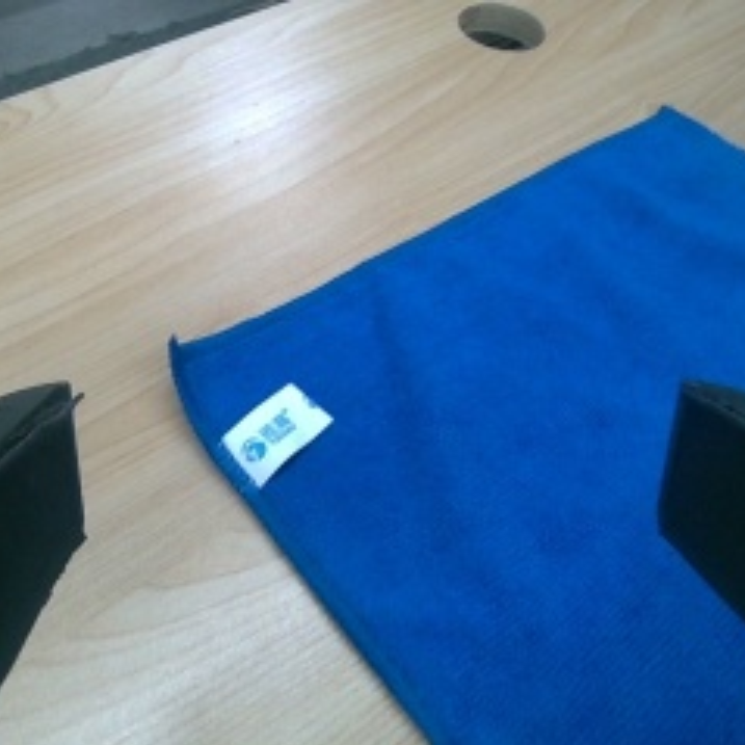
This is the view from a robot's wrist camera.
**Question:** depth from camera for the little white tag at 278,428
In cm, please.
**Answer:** 22.4 cm

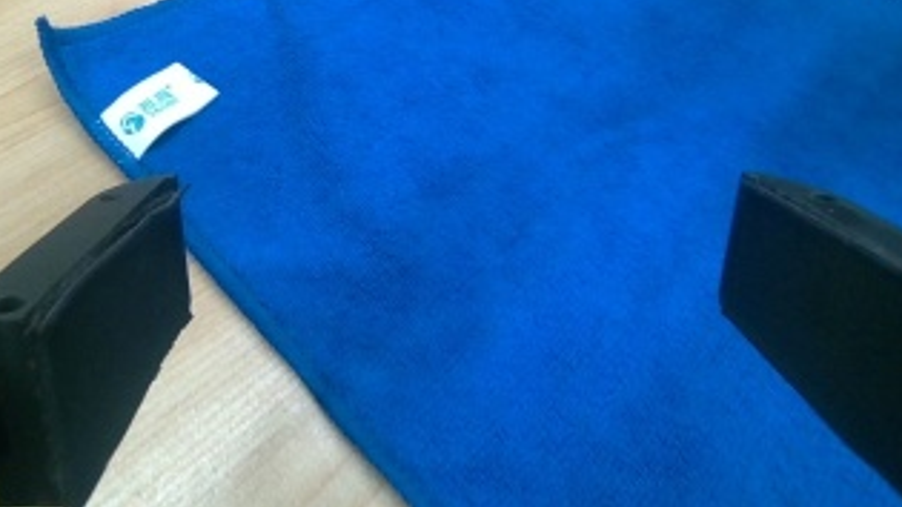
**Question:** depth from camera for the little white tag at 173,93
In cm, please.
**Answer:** 20.8 cm

